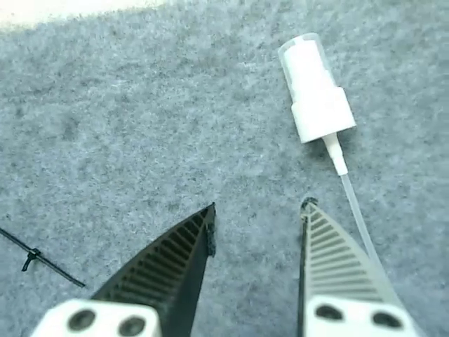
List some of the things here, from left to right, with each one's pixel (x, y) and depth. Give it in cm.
- black zip tie: [34, 253]; 17.5 cm
- white spray bottle nozzle: [320, 108]; 12.4 cm

